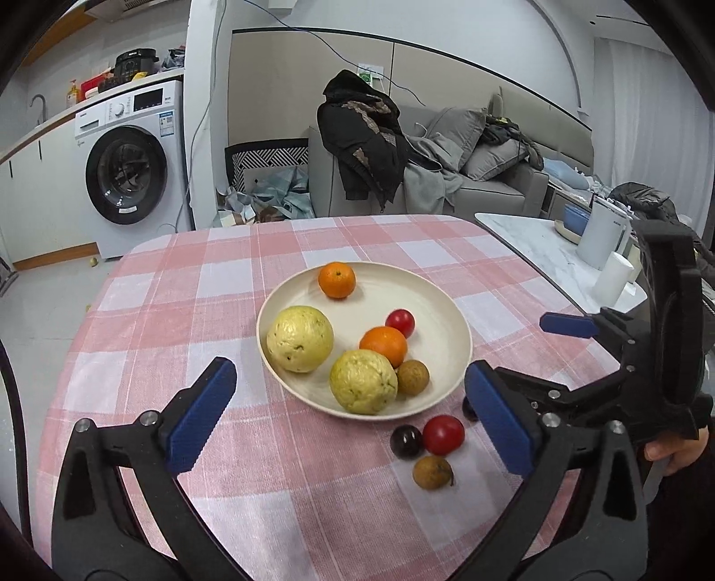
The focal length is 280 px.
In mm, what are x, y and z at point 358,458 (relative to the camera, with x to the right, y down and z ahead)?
(7, 147, 193)

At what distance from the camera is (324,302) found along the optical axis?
0.342 m

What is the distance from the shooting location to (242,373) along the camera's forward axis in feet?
0.825

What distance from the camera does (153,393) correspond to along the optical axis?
209 mm

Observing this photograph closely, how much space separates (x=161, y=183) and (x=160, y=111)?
1.261 feet

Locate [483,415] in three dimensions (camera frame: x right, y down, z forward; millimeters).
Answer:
(51, 52, 88)

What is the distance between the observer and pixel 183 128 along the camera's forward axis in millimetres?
1089

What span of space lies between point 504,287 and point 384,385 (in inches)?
12.67

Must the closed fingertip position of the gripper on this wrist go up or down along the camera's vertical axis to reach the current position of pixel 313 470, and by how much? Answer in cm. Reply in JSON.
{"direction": "down", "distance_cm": 11.7}

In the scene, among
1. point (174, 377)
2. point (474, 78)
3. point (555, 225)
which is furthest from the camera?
point (474, 78)

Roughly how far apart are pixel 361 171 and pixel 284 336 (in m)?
1.017

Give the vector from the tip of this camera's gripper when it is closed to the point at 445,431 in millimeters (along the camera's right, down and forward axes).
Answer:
(76, 86, 57)

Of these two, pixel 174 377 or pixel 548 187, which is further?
pixel 548 187

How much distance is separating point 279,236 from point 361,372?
1.168 ft

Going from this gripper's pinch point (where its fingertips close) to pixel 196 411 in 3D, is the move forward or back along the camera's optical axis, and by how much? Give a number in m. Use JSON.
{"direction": "back", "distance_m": 0.056}

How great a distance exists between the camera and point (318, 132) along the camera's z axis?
4.727 feet

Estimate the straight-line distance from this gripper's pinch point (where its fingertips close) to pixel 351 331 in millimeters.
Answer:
181

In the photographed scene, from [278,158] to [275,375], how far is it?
6.332 feet

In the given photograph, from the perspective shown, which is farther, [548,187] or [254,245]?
[548,187]

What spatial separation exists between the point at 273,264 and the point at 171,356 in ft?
0.706

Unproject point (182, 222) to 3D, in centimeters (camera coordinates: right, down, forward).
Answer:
(-94.7, -32.6, 132.4)

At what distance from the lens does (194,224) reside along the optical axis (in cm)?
141.1

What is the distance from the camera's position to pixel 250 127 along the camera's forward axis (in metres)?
1.612

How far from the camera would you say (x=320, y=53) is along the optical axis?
55.28 inches

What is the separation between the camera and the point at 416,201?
52.47 inches

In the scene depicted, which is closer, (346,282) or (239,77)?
(346,282)

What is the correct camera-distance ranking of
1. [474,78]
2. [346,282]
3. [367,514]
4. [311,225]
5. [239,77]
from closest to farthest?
[367,514] → [346,282] → [311,225] → [239,77] → [474,78]
